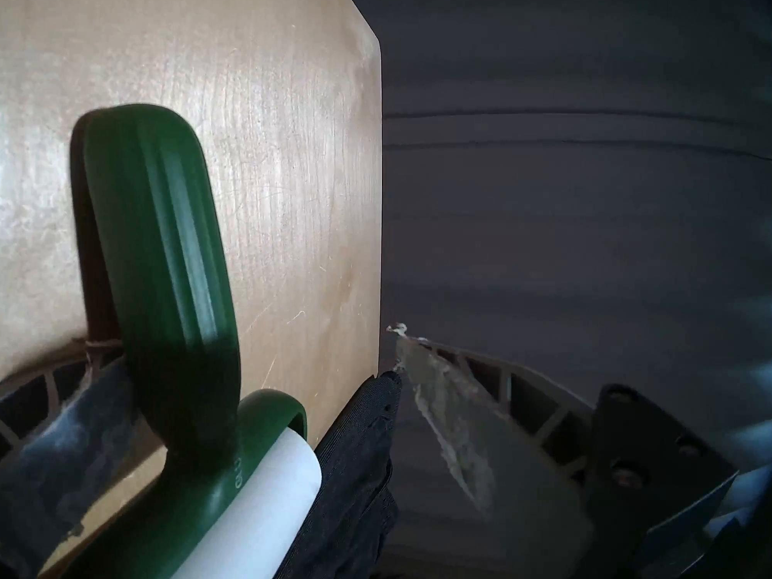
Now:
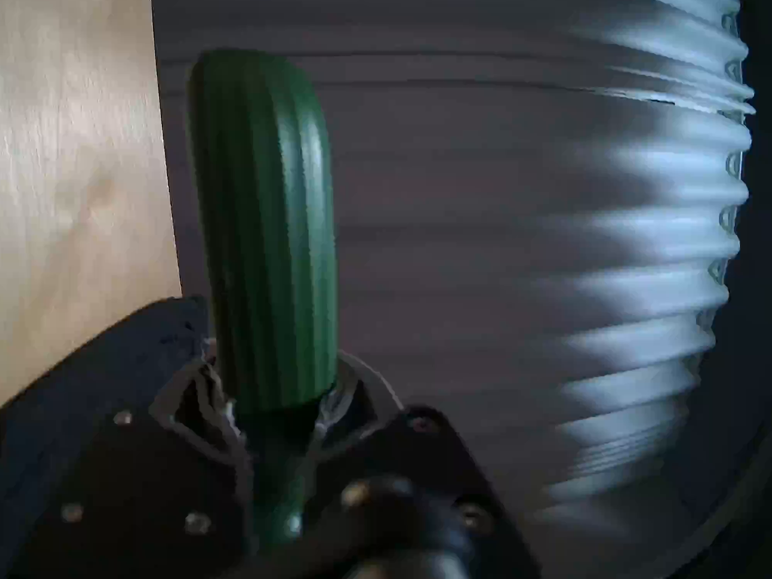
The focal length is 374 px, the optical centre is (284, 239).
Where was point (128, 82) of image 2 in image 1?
[367, 173]
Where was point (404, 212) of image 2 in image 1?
[598, 286]
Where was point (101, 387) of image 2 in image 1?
[331, 479]
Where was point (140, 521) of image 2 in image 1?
on the gripper
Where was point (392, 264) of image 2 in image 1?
[578, 343]
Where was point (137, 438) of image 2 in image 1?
on the gripper
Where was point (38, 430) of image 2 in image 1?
hidden
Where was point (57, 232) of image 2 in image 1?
[321, 337]
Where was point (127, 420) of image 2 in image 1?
on the gripper
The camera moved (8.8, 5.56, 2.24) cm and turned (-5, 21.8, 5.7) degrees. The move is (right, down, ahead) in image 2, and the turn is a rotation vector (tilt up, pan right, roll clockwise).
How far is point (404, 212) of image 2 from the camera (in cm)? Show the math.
Match in image 1: (598, 286)
Lens distortion: too large to triangulate
Depth: about 114.8 cm
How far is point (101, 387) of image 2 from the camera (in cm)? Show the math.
Match in image 1: (331, 479)
Lens distortion: too large to triangulate
Depth: about 28.4 cm
